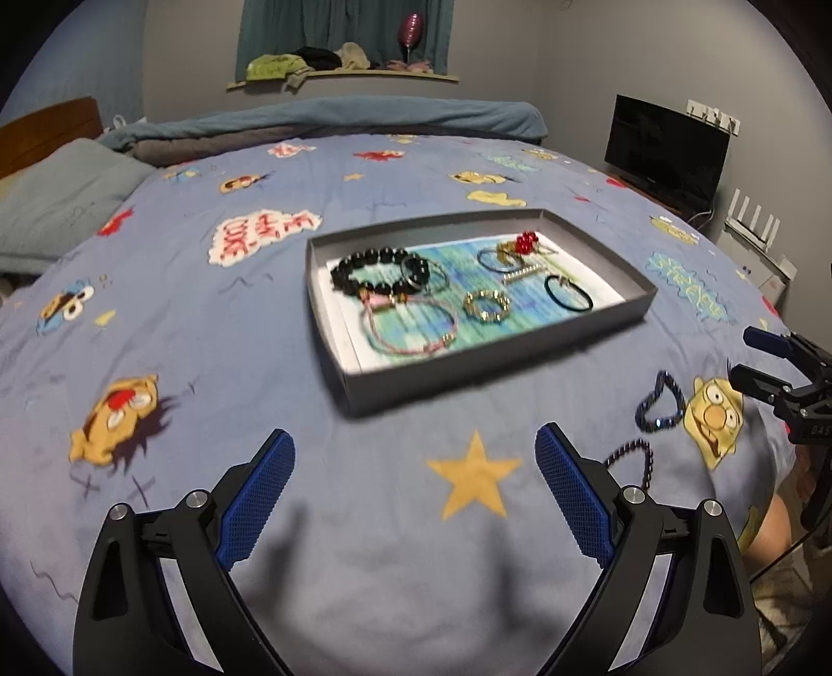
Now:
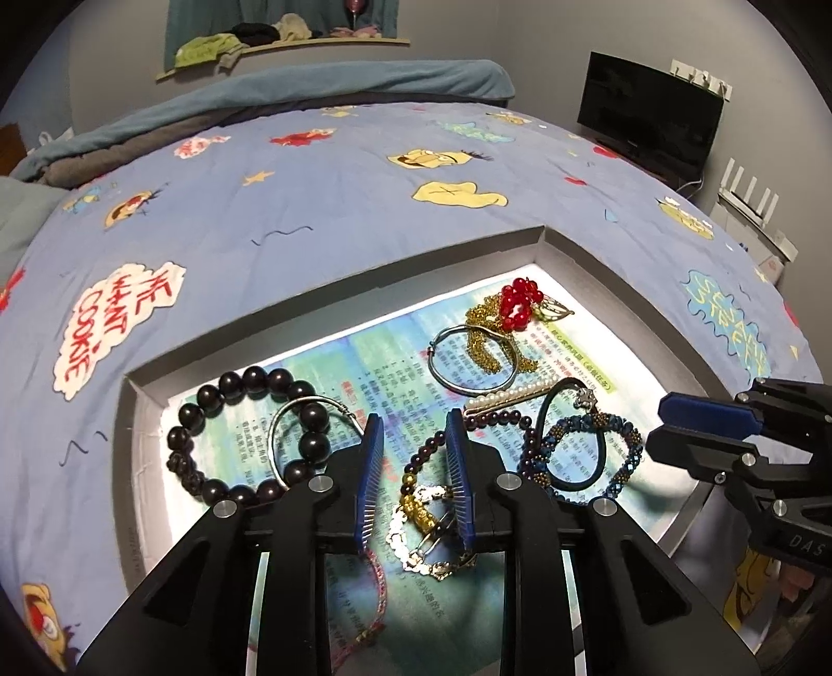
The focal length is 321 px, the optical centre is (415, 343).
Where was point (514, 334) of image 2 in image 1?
[522, 255]
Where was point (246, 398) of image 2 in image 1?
[379, 262]
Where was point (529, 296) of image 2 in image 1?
[531, 240]
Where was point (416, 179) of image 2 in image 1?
[468, 188]
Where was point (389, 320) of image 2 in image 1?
[455, 244]
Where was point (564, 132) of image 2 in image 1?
[585, 167]
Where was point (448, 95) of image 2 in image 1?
[491, 132]
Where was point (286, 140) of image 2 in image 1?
[367, 155]
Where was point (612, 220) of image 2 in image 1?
[601, 222]
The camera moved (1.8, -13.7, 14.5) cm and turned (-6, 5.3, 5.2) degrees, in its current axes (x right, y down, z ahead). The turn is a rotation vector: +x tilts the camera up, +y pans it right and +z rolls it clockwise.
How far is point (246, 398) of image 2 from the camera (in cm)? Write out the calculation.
Match in image 1: (379, 262)
Lens distortion: too large to triangulate
Estimated depth ≈ 15.2 cm
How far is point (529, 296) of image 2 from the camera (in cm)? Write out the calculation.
Match in image 1: (531, 240)
Lens distortion: too large to triangulate
Estimated depth ≈ 19.3 cm
